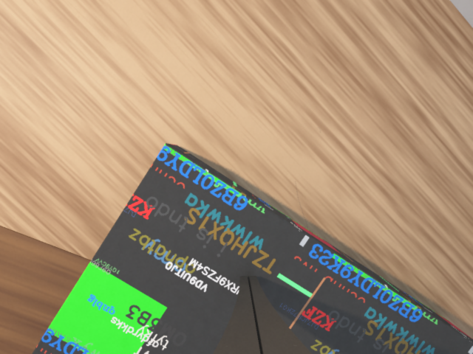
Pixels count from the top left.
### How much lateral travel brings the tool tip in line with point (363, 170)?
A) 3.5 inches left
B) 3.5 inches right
B

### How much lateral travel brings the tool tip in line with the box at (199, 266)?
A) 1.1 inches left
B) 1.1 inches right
A

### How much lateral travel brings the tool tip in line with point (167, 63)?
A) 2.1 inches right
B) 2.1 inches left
B

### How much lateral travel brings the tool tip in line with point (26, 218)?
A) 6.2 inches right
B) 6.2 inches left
B

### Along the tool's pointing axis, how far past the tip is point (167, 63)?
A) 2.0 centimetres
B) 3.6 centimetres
B

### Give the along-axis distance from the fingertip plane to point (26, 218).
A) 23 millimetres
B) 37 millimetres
B

